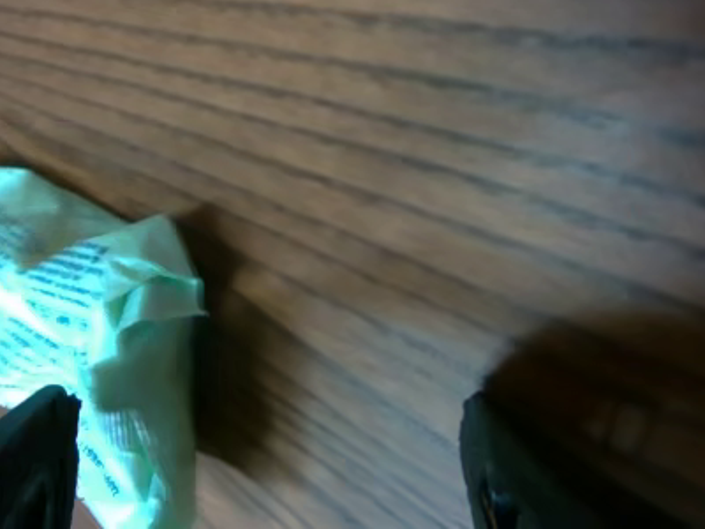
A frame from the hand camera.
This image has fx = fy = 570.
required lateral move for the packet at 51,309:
Left.
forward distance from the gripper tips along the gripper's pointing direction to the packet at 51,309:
29 mm.
